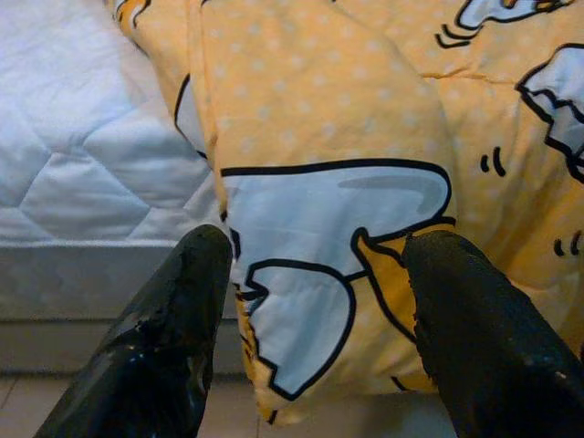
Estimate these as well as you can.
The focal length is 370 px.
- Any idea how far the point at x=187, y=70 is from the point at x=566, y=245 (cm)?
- It's about 36.0 cm.
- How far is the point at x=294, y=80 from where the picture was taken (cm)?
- That's 28.5 cm.
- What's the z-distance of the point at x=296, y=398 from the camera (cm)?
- 28.7 cm.
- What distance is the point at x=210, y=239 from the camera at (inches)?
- About 3.7 in.
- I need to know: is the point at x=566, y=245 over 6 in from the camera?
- Yes.
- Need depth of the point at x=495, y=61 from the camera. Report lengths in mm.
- 315 mm from the camera.
